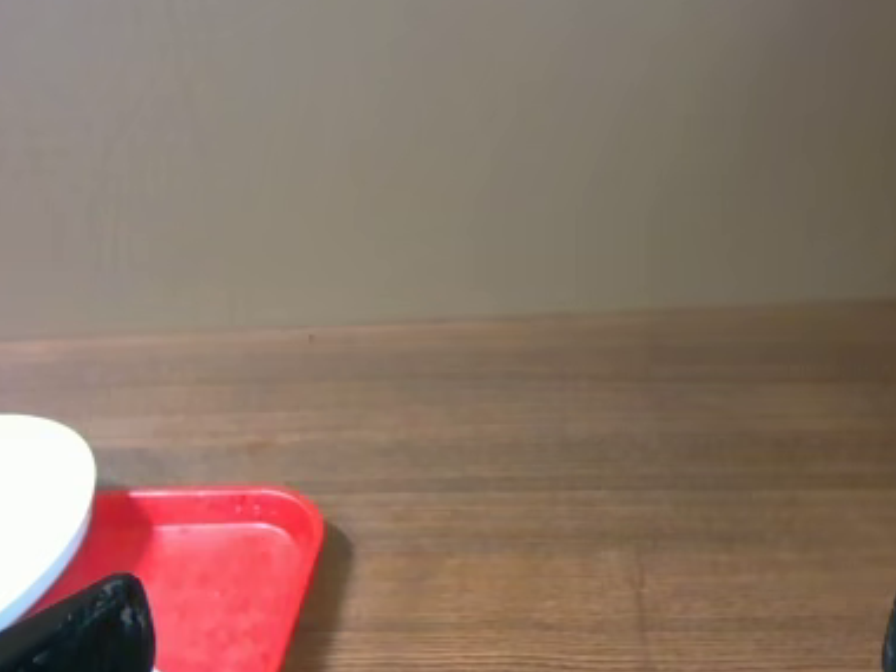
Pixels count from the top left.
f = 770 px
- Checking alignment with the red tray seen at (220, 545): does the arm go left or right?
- Left
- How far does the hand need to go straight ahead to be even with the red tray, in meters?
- 0.233 m
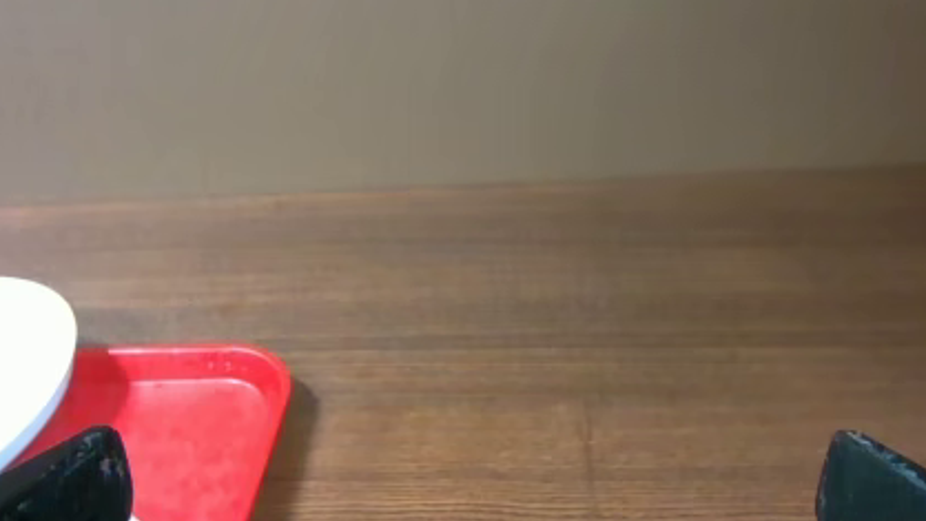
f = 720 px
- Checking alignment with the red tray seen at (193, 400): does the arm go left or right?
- Left
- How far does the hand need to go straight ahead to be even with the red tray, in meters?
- 0.233 m
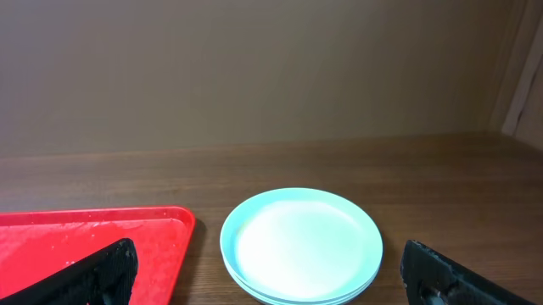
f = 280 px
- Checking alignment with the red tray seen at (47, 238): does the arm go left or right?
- Left
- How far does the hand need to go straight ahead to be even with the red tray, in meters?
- 0.215 m
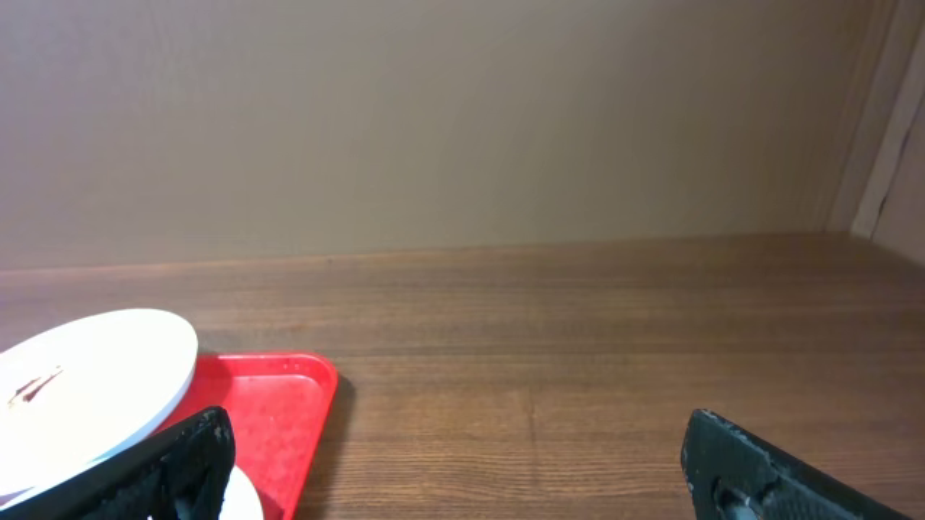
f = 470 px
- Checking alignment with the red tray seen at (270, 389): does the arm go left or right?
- Left
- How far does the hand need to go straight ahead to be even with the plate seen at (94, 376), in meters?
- 0.242 m
